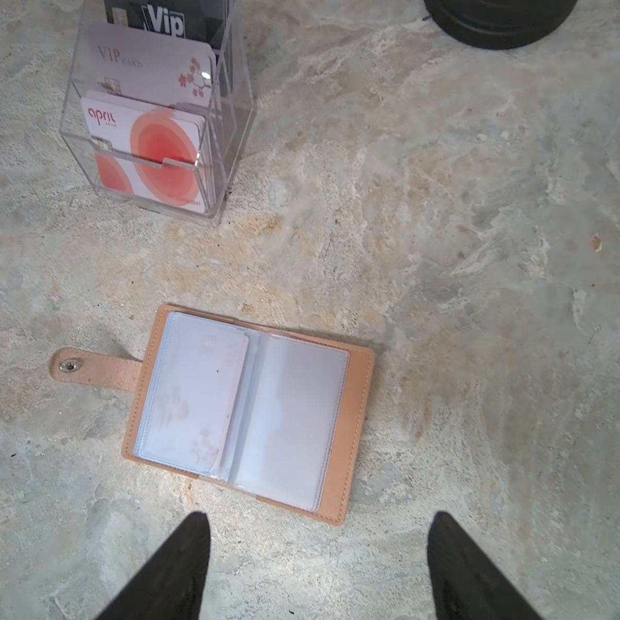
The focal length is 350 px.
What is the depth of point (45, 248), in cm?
27.9
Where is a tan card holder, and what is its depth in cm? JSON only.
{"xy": [252, 397], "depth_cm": 24.4}
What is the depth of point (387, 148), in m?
0.26
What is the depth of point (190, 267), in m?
0.26
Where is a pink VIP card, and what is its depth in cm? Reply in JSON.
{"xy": [149, 67], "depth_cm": 22.4}
